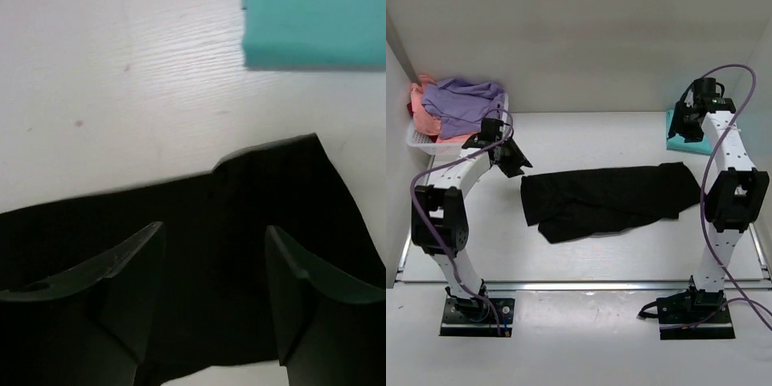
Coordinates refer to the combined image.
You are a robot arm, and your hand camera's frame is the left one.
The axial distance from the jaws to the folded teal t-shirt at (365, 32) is 166 millimeters.
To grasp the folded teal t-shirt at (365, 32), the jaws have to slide right.
